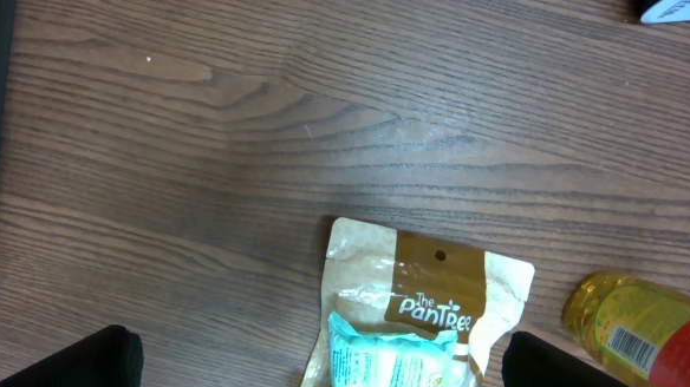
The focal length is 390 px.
Operator: If the gripper moved right, as seen from its wrist camera, would that carry it toward the bottle near <627, 316>?
Robot: yes
Operator: Which side edge of the image is the packet near <409, 283> not nearer to than the bottle near <627, 316>, right or left?
Robot: right
